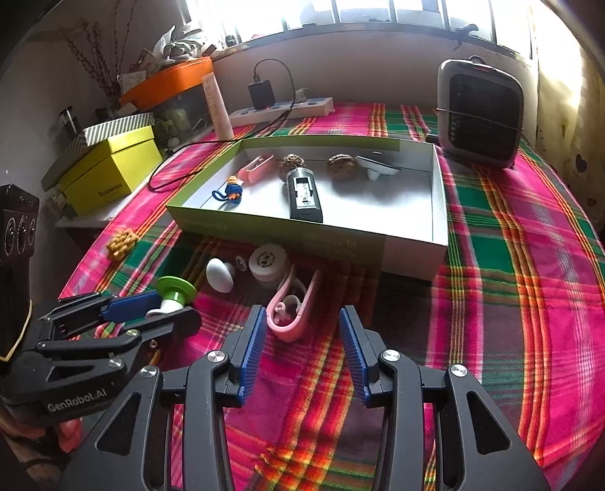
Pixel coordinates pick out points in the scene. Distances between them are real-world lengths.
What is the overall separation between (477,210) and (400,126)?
22.8cm

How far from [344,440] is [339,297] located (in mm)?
88

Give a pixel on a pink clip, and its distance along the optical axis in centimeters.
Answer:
[289,310], 13.4 centimeters

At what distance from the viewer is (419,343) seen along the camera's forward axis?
0.376ft

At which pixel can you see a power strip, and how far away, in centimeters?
(282, 110), 41.7 centimeters

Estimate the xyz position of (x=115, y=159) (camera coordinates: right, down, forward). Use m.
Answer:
(-0.355, -0.179, 0.312)

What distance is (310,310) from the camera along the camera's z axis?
0.454 feet

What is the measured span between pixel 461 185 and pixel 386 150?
0.092 meters

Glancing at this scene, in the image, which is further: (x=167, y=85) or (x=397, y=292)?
(x=167, y=85)

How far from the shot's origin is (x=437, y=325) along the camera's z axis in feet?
0.388

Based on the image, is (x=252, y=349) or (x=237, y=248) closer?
(x=252, y=349)

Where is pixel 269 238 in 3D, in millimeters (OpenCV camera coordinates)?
(-23, -11, 174)

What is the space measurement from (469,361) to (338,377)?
79 mm

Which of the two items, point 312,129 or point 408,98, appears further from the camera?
point 408,98

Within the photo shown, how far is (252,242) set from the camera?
0.189m

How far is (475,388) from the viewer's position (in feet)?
0.170

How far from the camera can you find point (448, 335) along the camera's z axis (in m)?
0.112

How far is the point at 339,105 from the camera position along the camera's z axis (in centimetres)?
44.6

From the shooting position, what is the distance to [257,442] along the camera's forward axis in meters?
0.093
